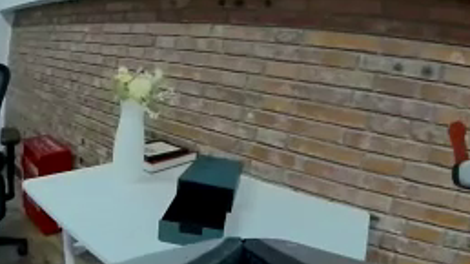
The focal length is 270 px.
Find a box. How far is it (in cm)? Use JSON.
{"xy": [201, 195], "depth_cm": 68.9}
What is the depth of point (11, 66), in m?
2.095
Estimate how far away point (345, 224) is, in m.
0.697
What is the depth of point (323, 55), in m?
0.851
